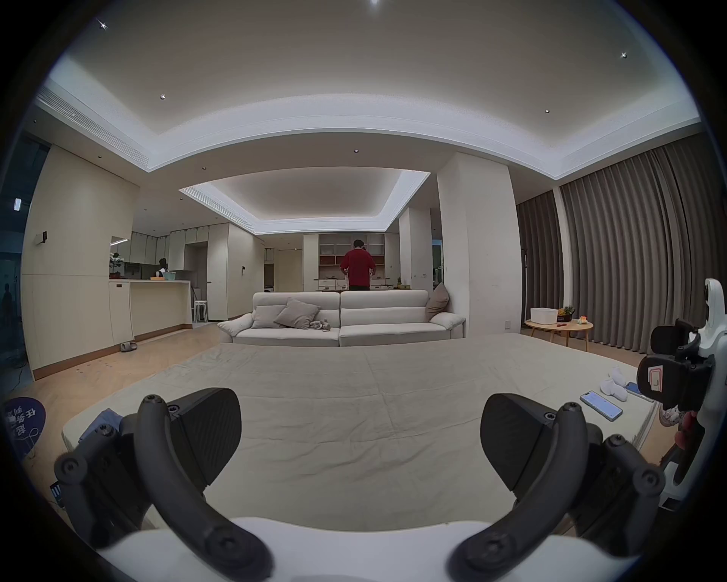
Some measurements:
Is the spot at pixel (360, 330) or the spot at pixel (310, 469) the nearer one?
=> spot at pixel (310, 469)
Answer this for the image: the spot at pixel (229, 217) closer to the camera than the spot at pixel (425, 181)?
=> No
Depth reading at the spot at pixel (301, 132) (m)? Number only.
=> 1.72
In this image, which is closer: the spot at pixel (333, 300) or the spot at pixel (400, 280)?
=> spot at pixel (333, 300)
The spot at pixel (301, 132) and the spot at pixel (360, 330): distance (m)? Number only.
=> 2.14
